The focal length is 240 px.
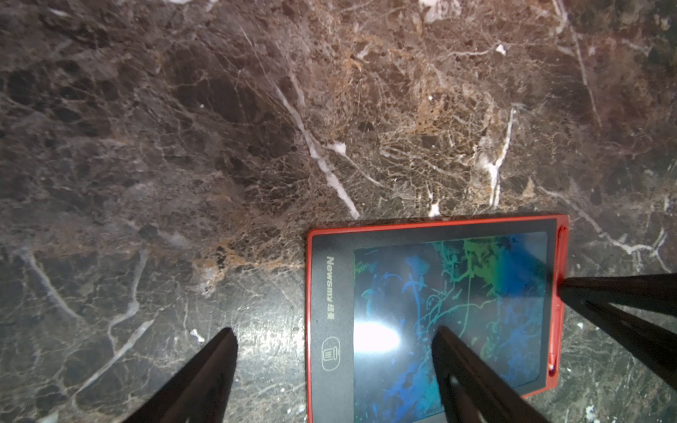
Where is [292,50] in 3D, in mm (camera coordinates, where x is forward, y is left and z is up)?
(131, 23, 81)

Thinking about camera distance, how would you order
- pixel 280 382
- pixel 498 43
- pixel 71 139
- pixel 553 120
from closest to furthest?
pixel 71 139
pixel 280 382
pixel 498 43
pixel 553 120

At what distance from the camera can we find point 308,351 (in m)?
0.14

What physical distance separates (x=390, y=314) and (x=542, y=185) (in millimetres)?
161

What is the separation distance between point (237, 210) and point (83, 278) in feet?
0.24

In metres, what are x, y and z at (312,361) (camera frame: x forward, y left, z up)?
(0.141, 0.013, -0.086)

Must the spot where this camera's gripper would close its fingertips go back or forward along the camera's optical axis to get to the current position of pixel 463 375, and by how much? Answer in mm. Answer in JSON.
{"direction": "back", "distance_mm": 20}

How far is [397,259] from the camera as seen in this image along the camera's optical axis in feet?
0.50

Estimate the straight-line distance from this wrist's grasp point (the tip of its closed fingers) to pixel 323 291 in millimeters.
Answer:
45

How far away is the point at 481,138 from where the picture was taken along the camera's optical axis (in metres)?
0.17

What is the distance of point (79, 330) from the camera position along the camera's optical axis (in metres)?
0.11

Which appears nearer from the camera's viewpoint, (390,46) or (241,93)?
(241,93)

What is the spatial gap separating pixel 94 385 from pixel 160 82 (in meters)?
0.14

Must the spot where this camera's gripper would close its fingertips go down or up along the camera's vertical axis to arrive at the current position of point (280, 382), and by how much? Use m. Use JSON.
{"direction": "down", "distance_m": 0.048}

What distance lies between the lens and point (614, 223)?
8.82 inches

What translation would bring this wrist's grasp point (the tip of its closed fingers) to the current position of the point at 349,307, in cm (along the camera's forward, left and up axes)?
(5.0, -1.0, -0.8)

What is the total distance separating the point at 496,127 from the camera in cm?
17.6

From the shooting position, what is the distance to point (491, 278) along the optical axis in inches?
6.96

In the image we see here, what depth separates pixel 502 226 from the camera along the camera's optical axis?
17.5cm

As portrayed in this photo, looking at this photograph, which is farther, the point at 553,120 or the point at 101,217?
the point at 553,120

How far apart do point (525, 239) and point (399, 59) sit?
6.18 inches

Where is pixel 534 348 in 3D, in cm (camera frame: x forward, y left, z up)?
(19.3, -16.4, -10.8)

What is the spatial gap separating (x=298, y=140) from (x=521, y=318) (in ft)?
0.70

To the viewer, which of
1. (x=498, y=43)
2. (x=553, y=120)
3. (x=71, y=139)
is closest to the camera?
(x=71, y=139)

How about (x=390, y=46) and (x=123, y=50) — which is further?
(x=390, y=46)

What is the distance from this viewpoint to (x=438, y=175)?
16.4 centimetres

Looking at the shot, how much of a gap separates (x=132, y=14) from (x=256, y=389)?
0.629ft
